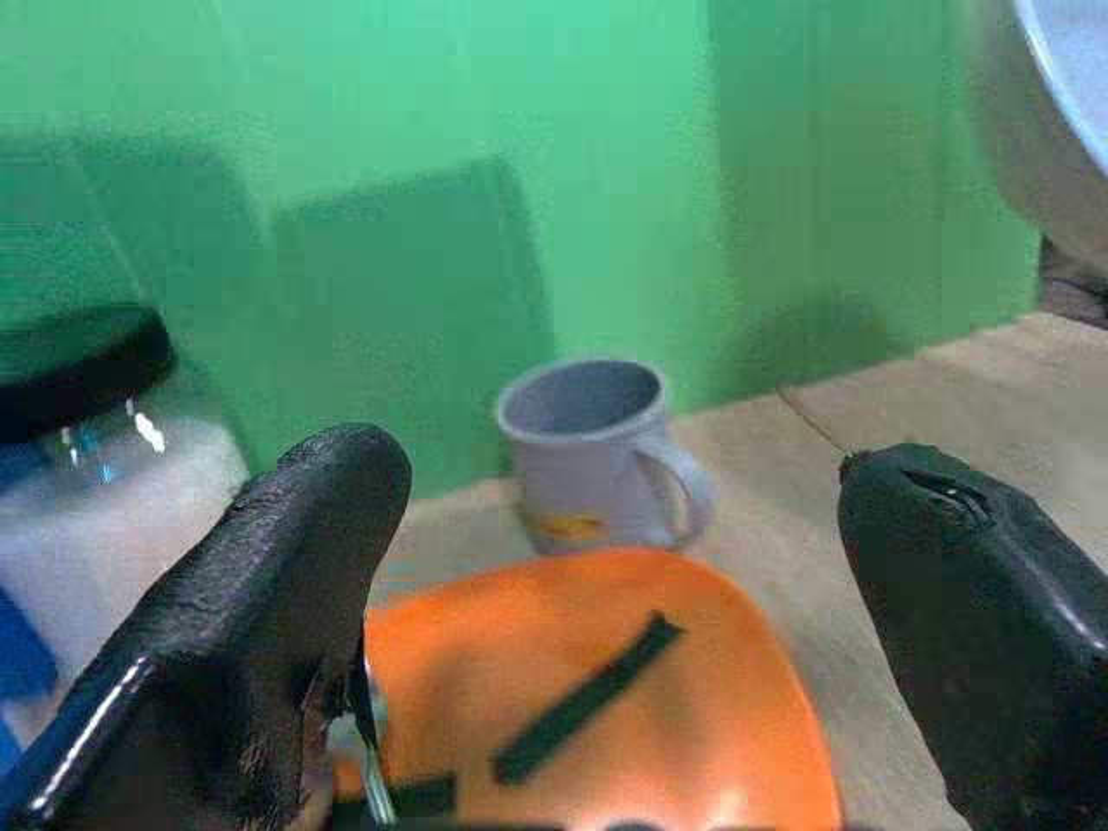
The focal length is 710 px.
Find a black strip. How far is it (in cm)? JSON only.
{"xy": [584, 698], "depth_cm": 27.4}
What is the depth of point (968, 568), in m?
0.07
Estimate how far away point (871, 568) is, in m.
0.09
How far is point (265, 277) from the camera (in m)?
0.36
